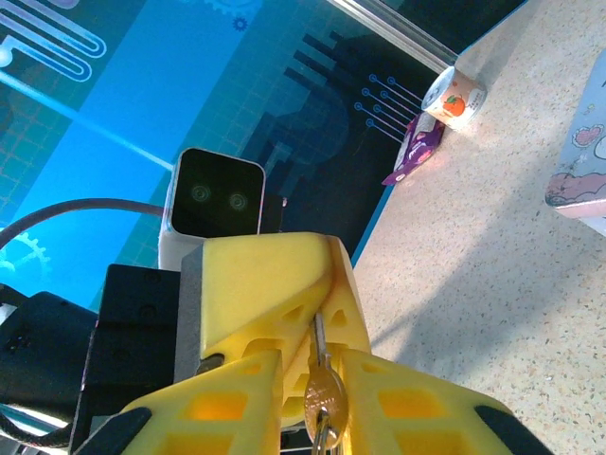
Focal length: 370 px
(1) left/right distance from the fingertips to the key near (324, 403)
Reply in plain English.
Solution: Taken left-right from the claw, the key near (324, 403) is located 0.1 in to the right.
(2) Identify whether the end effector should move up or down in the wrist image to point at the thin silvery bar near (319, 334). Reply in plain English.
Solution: In the gripper's camera frame, the direction toward the thin silvery bar near (319, 334) is up.
